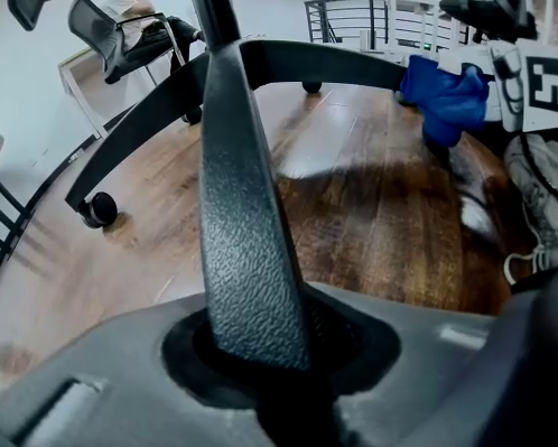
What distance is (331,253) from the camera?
0.156 meters

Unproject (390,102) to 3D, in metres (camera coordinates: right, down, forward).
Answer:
(0.284, -0.297, 0.315)

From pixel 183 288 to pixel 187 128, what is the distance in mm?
485

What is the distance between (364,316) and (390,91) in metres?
0.602

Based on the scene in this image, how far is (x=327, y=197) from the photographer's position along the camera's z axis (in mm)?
192

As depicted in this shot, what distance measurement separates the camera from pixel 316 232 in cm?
17.1

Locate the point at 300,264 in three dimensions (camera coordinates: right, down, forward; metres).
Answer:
(0.020, 0.039, 0.156)

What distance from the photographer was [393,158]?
0.681 feet

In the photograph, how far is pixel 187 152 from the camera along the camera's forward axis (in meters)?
0.333

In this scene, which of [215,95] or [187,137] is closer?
[215,95]

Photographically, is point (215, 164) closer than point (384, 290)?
Yes

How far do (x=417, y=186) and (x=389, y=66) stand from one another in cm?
17.3

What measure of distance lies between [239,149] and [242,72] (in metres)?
0.089

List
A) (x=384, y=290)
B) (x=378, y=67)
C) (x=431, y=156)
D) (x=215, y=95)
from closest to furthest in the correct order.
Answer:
(x=215, y=95) < (x=384, y=290) < (x=378, y=67) < (x=431, y=156)

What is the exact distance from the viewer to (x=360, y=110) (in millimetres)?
307

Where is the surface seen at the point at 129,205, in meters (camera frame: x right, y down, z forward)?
(-0.297, -0.028, 0.271)

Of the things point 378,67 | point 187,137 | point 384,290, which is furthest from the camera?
point 187,137

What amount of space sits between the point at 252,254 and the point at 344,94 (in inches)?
20.34

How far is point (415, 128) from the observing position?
241mm

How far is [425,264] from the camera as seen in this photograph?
0.128 metres

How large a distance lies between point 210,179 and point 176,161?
13.04 inches

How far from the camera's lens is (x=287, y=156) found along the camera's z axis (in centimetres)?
25.1

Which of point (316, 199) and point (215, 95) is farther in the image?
point (316, 199)
